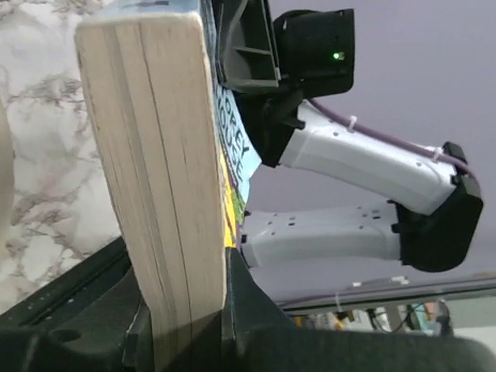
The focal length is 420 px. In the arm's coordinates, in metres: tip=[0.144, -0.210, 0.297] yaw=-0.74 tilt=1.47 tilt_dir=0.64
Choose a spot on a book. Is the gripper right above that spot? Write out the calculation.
Book: pixel (181, 159)
Going straight down, the gripper lands: left of the image
Offset right in the image ≈ -0.069 m (as if seen from straight overhead; perspective puts the point's pixel right of the landing spot)
Offset up in the image ≈ -0.012 m
Image right, in the arm's axes = (cos(yaw), sin(yaw)) = (cos(-0.74), sin(-0.74)) = (0.738, -0.674)
Image up, in the arm's axes = (-sin(yaw), cos(yaw)) = (0.674, 0.738)
Move = offset right · image right + offset up · image up = -0.069 · (0.738, -0.674) + (-0.012) · (0.674, 0.738) = (-0.059, 0.038) m
Goal = tip + move = (0.144, -0.210) + (-0.059, 0.038) = (0.085, -0.172) m
Length of the move = √((-0.059)² + 0.038²) = 0.070 m
Lined up (within 0.02 m)? 0.070 ≥ 0.02, so no
